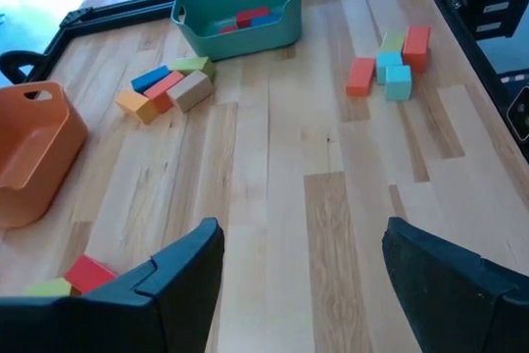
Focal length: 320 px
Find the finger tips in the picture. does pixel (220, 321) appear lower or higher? lower
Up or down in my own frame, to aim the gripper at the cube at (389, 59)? up
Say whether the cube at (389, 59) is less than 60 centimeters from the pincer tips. yes
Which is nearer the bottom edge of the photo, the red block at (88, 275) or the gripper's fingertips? the red block at (88, 275)
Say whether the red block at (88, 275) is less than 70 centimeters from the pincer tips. yes
